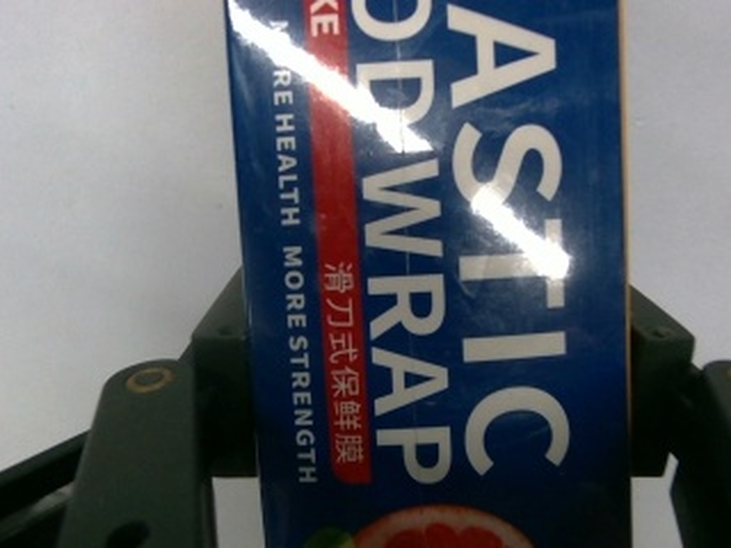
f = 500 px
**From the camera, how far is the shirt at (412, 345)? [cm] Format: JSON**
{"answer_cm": null}

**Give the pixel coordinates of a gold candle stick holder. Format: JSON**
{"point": null}

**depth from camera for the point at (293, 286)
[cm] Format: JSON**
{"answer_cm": 6.9}

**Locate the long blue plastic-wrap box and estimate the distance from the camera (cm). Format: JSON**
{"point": [428, 275], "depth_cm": 6.8}

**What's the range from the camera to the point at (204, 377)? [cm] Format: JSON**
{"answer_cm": 7.7}

